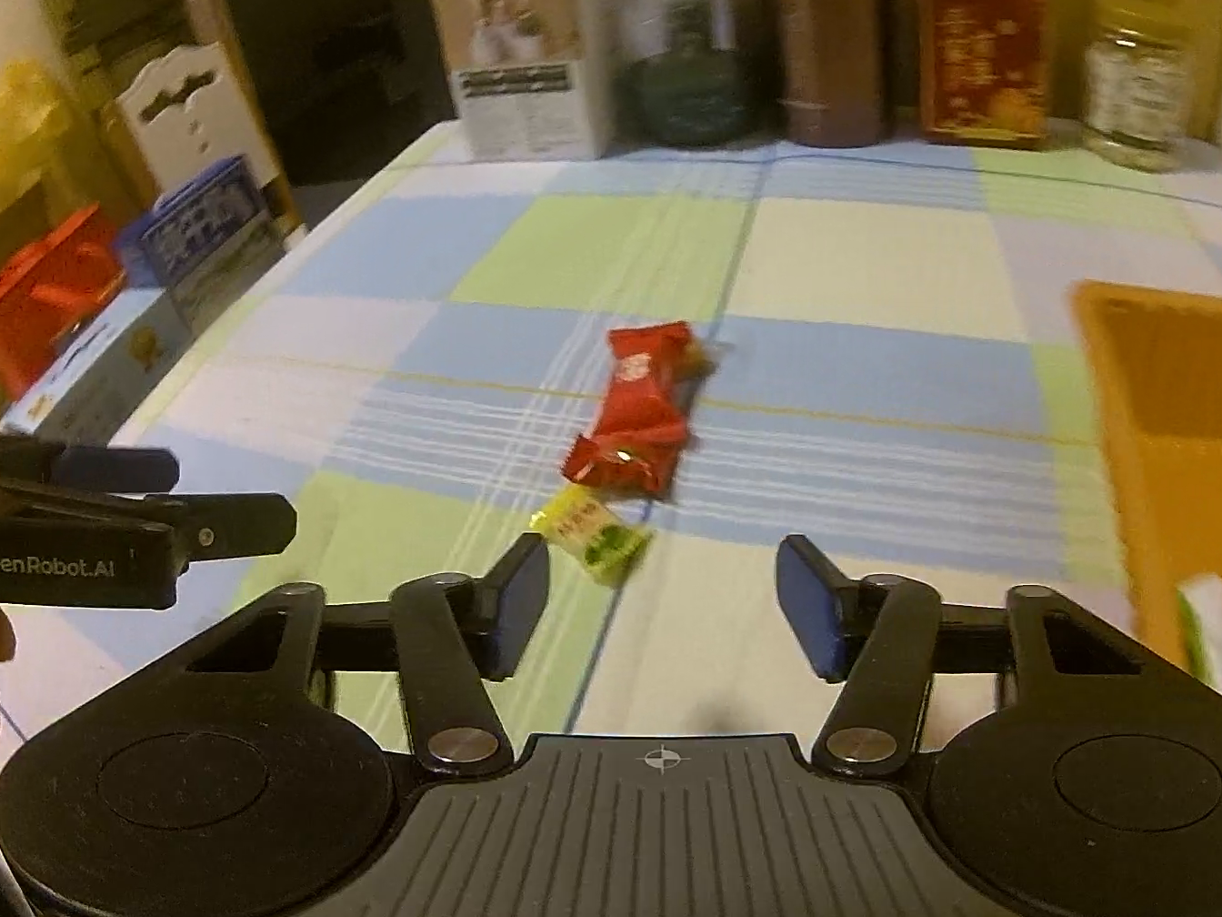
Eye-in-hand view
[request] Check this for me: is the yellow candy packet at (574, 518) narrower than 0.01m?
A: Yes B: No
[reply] B
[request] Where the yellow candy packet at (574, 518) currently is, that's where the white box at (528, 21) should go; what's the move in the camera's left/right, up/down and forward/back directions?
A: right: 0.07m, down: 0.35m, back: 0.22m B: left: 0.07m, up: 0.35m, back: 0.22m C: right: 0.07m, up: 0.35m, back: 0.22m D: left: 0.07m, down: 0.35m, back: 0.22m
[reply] A
